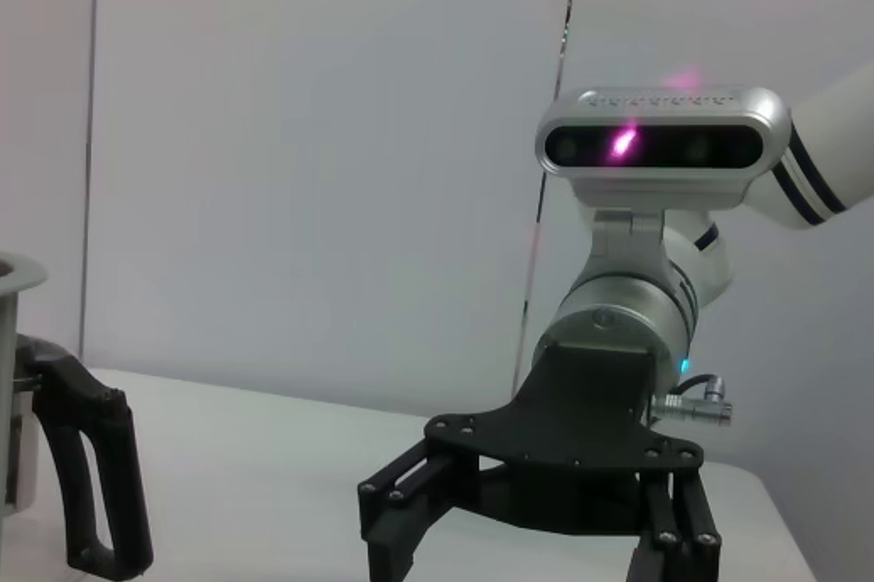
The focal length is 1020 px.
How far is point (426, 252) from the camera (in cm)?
86.9
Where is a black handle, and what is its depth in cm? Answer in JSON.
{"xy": [75, 404], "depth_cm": 47.2}
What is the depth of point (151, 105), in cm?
88.7
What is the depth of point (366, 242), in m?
0.88
